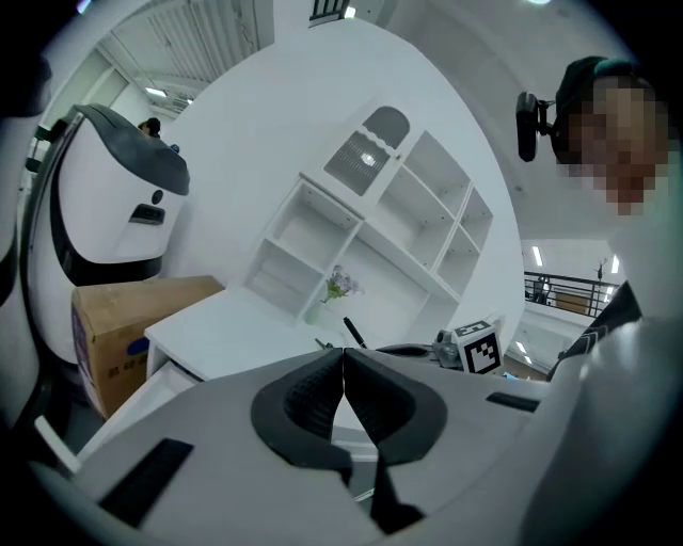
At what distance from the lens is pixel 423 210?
83.0 centimetres

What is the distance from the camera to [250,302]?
0.569 metres

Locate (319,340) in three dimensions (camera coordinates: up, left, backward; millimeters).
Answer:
(-288, 97, -641)

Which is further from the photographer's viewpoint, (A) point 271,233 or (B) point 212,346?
(A) point 271,233

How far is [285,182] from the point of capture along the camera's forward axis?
761 millimetres

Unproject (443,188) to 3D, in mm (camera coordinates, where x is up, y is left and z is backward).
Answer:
(573, -684, -919)

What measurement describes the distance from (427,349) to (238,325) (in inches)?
18.69

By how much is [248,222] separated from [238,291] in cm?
38.2

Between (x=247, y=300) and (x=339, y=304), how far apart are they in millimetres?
485

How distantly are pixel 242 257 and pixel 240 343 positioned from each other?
1.793 feet

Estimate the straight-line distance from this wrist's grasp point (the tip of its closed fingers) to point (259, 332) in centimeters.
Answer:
44.8

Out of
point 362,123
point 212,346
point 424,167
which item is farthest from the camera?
point 424,167

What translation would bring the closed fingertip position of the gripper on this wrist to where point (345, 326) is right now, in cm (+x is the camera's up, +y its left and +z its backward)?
(-26.6, -0.7, -79.9)

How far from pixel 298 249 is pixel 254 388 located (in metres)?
0.803

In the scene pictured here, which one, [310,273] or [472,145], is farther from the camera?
[472,145]

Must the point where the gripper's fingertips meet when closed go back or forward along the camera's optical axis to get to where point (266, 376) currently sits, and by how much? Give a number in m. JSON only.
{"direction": "back", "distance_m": 0.049}

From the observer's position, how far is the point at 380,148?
23.06 inches

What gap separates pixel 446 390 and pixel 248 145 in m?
1.154

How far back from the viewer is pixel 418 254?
0.860 metres

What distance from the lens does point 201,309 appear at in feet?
1.129

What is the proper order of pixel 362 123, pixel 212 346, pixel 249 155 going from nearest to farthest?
1. pixel 212 346
2. pixel 362 123
3. pixel 249 155

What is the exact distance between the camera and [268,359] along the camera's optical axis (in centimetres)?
36.3

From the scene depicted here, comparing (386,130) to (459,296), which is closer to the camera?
(386,130)

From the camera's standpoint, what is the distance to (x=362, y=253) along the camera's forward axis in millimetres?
890

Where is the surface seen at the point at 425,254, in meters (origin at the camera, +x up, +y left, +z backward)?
(0.097, -0.447, -0.815)

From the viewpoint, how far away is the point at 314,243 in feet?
2.712

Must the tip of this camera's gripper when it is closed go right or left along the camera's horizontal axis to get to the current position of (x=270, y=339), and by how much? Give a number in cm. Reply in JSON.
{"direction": "left", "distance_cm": 23.0}
